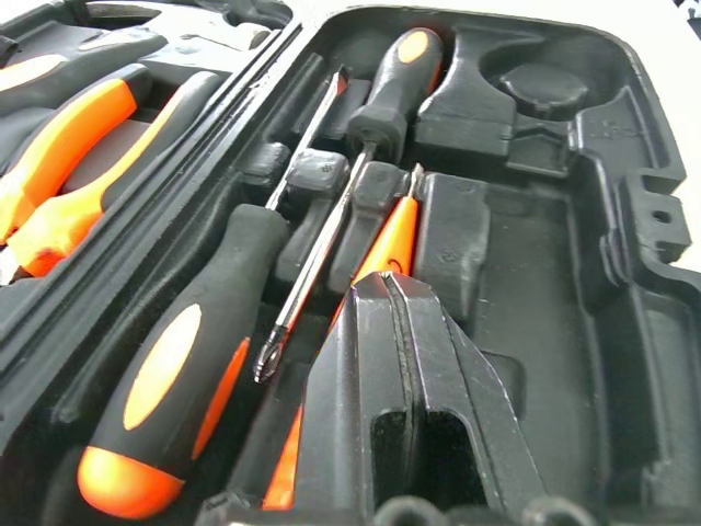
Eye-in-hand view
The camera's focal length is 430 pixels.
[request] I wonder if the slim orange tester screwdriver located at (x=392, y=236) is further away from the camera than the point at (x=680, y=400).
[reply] yes
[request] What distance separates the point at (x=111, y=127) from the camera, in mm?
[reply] about 165 mm
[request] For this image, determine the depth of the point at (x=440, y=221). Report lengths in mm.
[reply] about 124 mm
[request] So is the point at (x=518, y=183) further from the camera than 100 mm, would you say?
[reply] yes
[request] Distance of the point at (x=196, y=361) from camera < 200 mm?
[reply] yes
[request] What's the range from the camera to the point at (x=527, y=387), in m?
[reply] about 0.107 m
